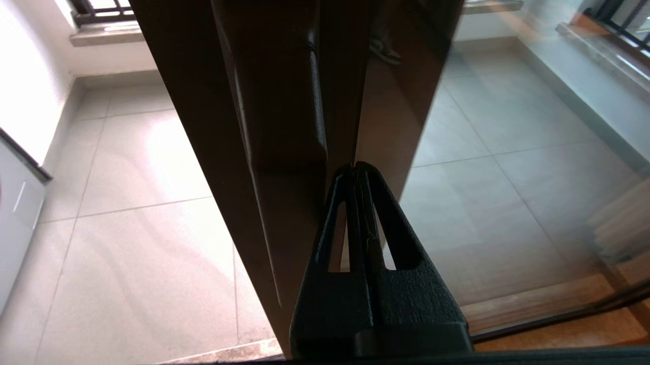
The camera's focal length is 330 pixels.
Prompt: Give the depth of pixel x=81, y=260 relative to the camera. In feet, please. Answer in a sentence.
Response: Looking through the camera, pixel x=81, y=260 is about 3.8 feet away.

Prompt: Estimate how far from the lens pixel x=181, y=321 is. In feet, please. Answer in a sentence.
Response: In this image, the depth of pixel x=181, y=321 is roughly 3.4 feet.

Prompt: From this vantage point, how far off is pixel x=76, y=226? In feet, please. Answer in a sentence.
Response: The distance from the camera to pixel x=76, y=226 comes out to 4.0 feet.

